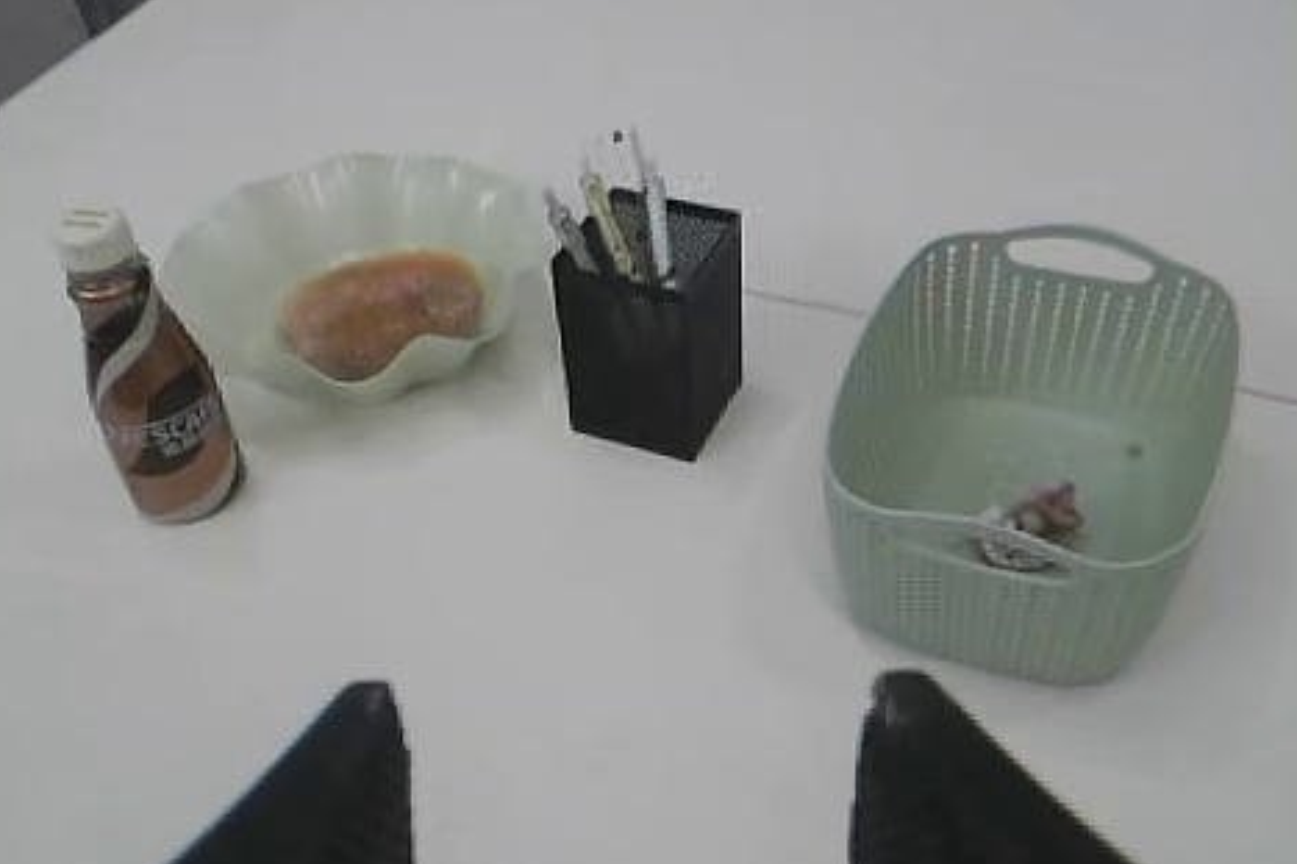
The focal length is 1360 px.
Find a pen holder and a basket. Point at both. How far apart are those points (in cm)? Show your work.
Pen holder: at (651, 351), depth ≈ 66.4 cm
Basket: at (1003, 379), depth ≈ 70.8 cm
Offset in the image plane ≈ 18.4 cm
Depth offset = 70.8 - 66.4 = 4.4 cm
Straight-line distance = √(offset in the image plane² + depth offset²) = √(18.4² + 4.4²) = 18.9 cm
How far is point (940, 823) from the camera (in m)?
0.09
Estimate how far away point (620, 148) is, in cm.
69.0
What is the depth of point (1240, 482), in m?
0.66
